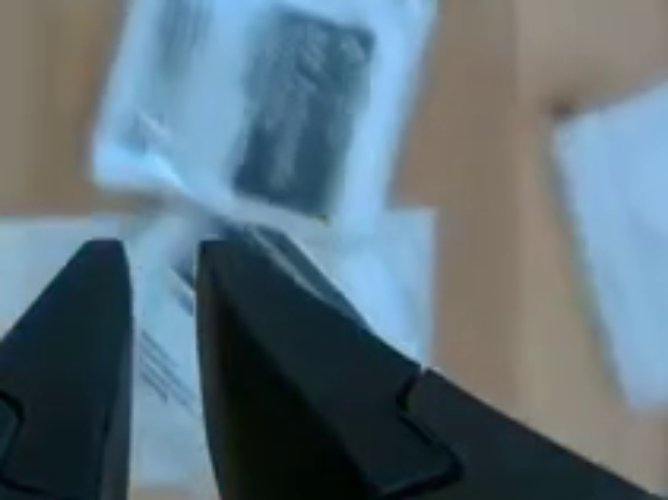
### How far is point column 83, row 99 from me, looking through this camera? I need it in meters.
0.184 m.

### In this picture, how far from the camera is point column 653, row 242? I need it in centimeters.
Roughly 22.9 cm from the viewpoint.

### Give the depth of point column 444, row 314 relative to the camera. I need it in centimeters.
Approximately 21.9 cm.

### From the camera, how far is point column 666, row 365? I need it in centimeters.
Close to 23.8 cm.

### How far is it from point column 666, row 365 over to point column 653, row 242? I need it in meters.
Close to 0.027 m.

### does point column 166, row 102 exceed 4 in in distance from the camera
Yes.

